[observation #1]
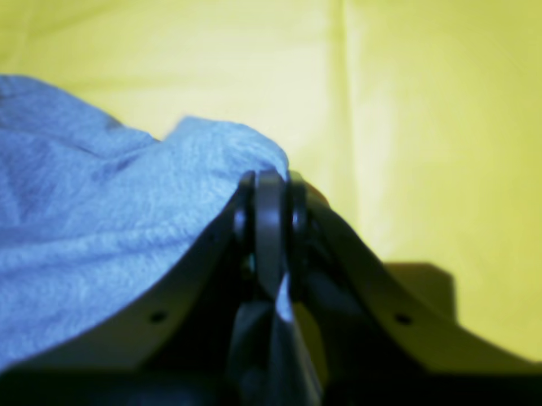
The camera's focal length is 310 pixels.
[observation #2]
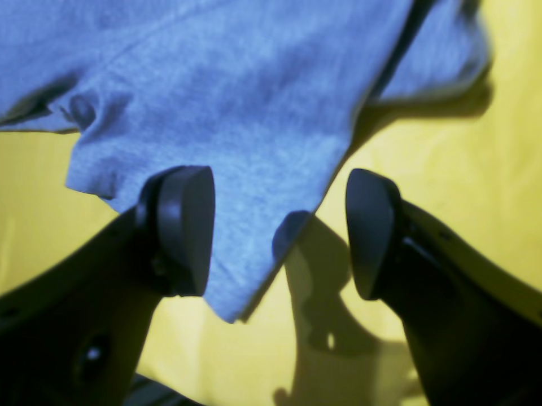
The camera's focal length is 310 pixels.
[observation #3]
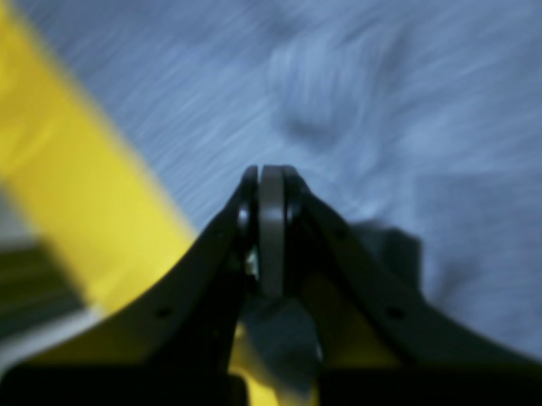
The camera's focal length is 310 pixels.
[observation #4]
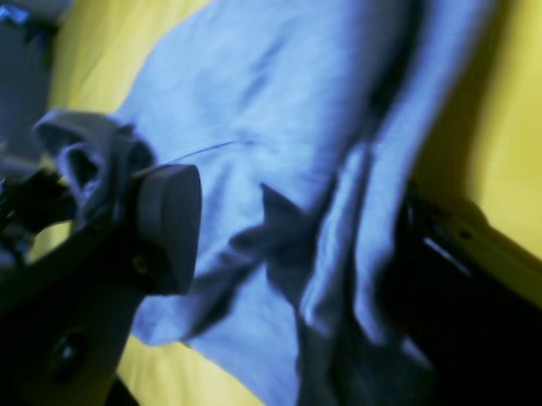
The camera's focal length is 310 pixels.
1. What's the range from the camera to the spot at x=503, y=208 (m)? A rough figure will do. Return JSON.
{"value_m": 0.07}
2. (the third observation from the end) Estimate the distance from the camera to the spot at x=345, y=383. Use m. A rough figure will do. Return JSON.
{"value_m": 0.15}
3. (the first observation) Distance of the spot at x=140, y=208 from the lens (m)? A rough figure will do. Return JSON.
{"value_m": 0.17}
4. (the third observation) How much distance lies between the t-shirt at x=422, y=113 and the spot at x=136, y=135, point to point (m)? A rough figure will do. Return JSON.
{"value_m": 0.13}
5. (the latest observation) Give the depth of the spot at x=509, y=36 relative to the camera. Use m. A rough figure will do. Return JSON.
{"value_m": 0.07}
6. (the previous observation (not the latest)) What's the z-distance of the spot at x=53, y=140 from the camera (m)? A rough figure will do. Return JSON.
{"value_m": 0.17}
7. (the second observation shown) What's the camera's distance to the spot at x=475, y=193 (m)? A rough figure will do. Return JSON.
{"value_m": 0.13}
